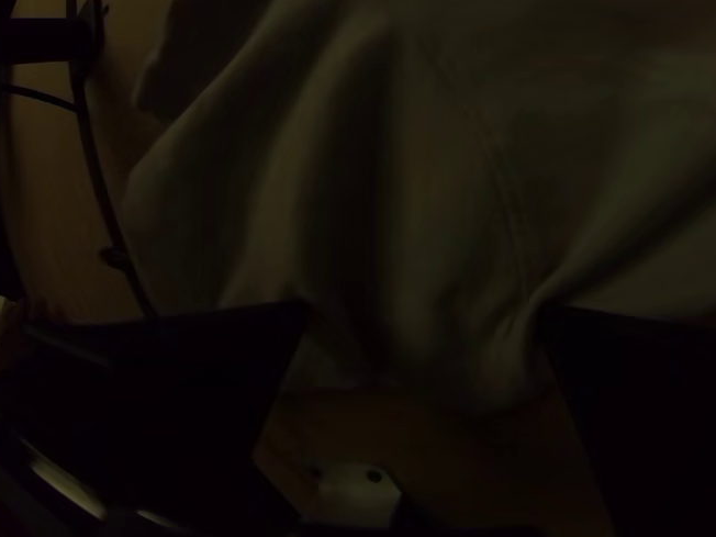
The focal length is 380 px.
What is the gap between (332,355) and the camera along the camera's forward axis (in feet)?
0.429

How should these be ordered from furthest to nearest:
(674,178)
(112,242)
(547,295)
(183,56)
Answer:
(112,242) → (183,56) → (547,295) → (674,178)

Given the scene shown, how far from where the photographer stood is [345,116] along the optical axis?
4.24 inches

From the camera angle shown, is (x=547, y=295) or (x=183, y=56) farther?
(x=183, y=56)

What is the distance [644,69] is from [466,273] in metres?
0.083

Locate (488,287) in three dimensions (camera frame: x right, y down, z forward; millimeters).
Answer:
(40, 6, 113)

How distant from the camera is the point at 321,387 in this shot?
0.150m

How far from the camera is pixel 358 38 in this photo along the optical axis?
0.324 feet

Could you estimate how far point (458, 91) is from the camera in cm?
9.5

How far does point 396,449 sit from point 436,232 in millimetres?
106

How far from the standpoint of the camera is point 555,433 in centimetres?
12.4

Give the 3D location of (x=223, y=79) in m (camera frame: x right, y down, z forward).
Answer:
(-0.046, -0.058, 0.106)

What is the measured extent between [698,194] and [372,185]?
100 millimetres

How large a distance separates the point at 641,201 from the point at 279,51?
121mm

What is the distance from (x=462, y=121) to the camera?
98mm

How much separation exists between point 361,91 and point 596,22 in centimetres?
7.3

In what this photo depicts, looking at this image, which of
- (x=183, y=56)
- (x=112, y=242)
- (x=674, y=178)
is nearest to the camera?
(x=674, y=178)

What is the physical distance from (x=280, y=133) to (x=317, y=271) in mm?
44

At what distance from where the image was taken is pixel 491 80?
3.55 inches

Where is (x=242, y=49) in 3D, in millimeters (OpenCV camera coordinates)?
(-44, -74, 113)

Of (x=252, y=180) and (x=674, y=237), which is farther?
(x=252, y=180)

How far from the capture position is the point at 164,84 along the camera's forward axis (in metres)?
0.131
